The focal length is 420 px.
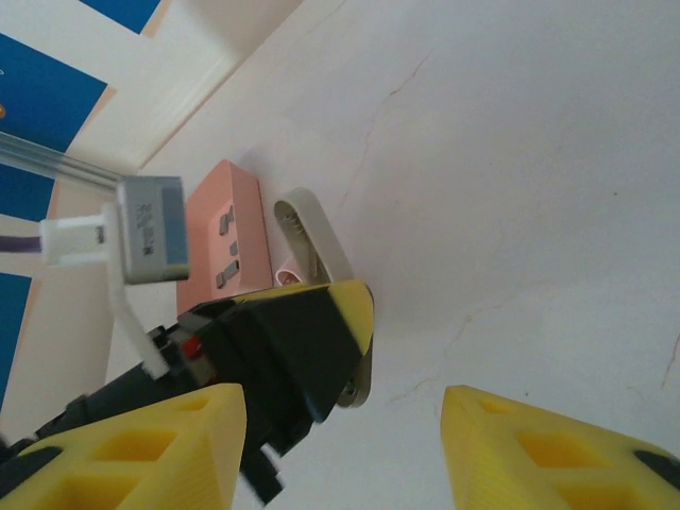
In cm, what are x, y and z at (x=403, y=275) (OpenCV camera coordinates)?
(4.9, 1.5, 31.2)

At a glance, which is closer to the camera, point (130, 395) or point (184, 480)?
point (184, 480)

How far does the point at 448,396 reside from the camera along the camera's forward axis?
0.090 m

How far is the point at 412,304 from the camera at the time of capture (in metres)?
0.299

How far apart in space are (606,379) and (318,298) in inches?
5.92

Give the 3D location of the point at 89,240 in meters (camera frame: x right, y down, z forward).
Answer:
(-0.101, -0.006, 0.169)

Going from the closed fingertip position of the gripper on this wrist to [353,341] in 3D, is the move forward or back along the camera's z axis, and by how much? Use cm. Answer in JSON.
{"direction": "forward", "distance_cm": 9.1}

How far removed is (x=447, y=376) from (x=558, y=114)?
177 millimetres

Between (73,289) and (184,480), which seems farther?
(73,289)

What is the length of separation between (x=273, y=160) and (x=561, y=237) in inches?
13.28

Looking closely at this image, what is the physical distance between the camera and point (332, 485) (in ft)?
1.024

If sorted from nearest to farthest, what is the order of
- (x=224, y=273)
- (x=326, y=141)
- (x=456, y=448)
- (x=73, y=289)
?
(x=456, y=448) < (x=326, y=141) < (x=224, y=273) < (x=73, y=289)

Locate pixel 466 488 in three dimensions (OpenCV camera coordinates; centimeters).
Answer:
(2.4, 4.4, 7.8)

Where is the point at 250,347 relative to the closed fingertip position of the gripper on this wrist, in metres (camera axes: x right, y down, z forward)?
(-0.036, 0.003, 0.070)

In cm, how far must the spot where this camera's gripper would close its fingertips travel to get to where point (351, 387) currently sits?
12.2

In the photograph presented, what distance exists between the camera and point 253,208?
0.461m

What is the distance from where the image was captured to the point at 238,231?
0.420 meters

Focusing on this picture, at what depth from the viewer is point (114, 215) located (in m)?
0.158

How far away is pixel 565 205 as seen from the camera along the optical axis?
23.9 cm

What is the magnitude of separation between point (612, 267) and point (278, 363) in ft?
0.580

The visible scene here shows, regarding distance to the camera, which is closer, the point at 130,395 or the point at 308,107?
the point at 130,395

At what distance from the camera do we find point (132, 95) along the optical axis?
0.697 metres

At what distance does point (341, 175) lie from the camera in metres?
0.390

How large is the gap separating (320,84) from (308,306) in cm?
34.7

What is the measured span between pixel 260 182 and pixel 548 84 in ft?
1.066

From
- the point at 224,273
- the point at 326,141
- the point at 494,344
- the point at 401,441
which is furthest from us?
the point at 224,273

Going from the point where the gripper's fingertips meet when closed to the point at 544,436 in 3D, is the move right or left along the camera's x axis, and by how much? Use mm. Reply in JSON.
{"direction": "right", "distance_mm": 34}
